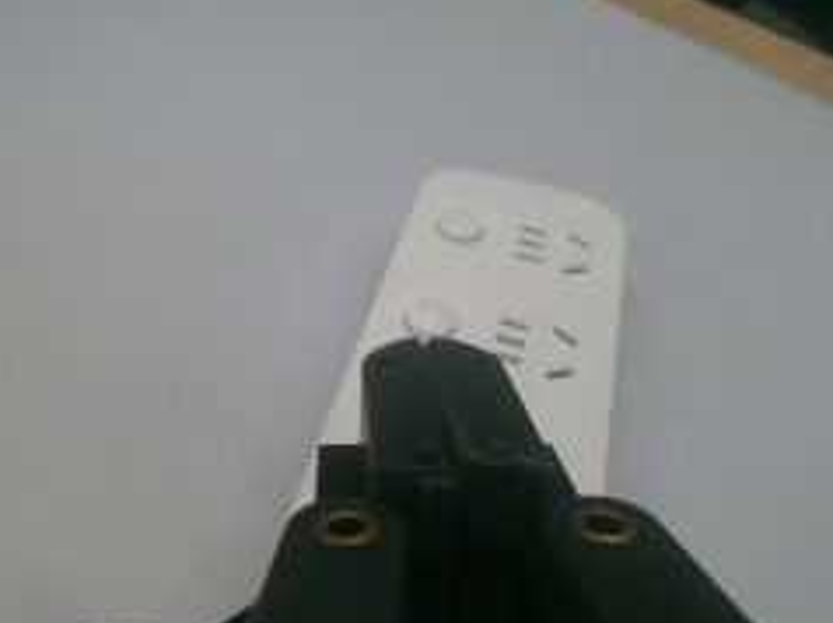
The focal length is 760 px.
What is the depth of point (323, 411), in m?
0.226
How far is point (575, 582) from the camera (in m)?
0.064
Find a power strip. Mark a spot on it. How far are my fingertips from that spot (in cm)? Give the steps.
Where the fingertips would meet: at (402, 397), depth ≈ 11.2 cm
Power strip: at (509, 253), depth ≈ 23.5 cm
Forward = object depth - fingertip depth = 23.5 - 11.2 = 12.3 cm
Right of the fingertips ≈ 4.3 cm
Down from the fingertips ≈ -3.7 cm
Distance = sqrt(forward^2 + right^2 + down^2) = sqrt(12.3^2 + 4.3^2 + (-3.7)^2) = 13.5 cm
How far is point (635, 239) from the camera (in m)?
0.290
